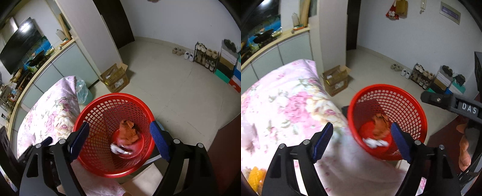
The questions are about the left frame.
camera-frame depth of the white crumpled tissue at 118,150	265 mm
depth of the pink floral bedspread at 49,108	300 mm
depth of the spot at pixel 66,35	791 mm
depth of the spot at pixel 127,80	1132 mm
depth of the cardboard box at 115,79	1027 mm
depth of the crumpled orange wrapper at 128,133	299 mm
